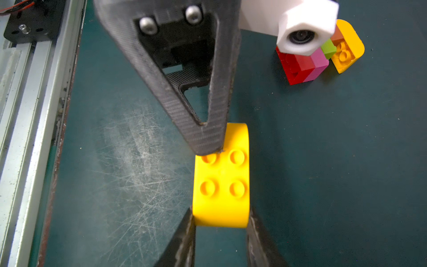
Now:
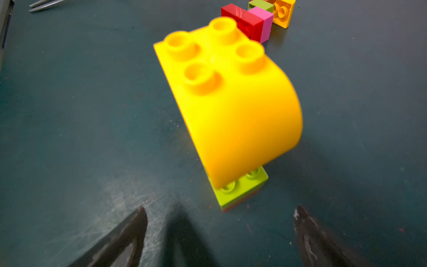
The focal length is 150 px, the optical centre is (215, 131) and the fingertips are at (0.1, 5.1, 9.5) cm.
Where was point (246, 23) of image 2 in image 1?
[298, 67]
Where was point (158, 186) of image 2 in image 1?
[173, 172]
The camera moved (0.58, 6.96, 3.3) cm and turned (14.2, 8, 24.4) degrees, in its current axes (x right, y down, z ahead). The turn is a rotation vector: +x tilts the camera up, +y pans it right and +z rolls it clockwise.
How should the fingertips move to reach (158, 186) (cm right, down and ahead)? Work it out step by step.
Match in image 1: (173, 172)
Lens distortion: small
With the camera's turn undone = (173, 172) rotated by (-14.2, -8, -24.4) degrees = (177, 240)
Shift in y = 240 - 186 = 54 px
Pixels from centre = 240 - 131 = 109 px
Depth = (focal length × move down - pixels from centre × move ahead) / shift = (150 × 6.96 - 109 × 3.3) / 54 = (1044 - 359.7) / 54 = 684.3 / 54 = 12.7 cm
Right of the camera ≈ -4.8 cm
Down from the camera ≈ 4.3 cm
From the fingertips = (right, down, depth) - fingertips = (-4.8, 4.3, 12.7) - (0.1, 5.1, 9.5) = (-4.9, -0.8, 3.2) cm
Between the fingers? no
